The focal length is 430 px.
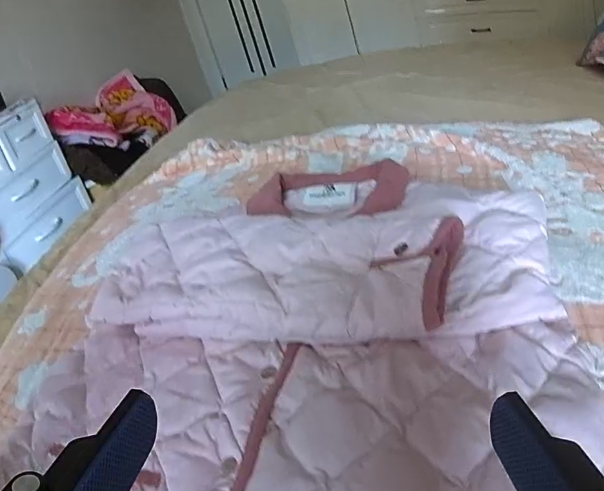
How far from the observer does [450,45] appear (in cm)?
157.4

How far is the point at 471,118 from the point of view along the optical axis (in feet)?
2.693

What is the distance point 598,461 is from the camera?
194 millimetres

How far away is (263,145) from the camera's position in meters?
0.908

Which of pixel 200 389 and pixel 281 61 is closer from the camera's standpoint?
pixel 200 389

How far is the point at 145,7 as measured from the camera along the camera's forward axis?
2682mm

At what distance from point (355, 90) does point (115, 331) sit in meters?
0.987

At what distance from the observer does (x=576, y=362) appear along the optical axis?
0.890 feet

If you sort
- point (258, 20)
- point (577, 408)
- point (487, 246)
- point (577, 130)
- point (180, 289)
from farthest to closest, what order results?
point (258, 20) → point (577, 130) → point (180, 289) → point (487, 246) → point (577, 408)

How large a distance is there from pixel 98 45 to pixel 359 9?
165.9 centimetres

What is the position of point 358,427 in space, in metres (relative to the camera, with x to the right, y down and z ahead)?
(0.042, 0.136, 0.296)

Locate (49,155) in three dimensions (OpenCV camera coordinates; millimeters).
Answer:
(-1091, -409, 1576)

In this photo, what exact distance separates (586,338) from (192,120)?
4.577 feet

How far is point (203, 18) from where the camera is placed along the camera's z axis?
3161 millimetres

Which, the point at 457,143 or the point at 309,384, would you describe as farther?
the point at 457,143

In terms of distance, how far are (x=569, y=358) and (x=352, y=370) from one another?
183 millimetres

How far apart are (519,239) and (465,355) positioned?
13.8 cm

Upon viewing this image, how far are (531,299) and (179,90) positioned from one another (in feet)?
10.822

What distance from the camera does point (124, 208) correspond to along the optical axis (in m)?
0.870

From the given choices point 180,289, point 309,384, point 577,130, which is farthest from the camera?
point 577,130

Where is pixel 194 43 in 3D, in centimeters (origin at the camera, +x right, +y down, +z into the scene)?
(-94.0, -176.3, 331.1)

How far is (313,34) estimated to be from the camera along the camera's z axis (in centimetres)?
257.3

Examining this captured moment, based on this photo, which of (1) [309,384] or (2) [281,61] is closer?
(1) [309,384]
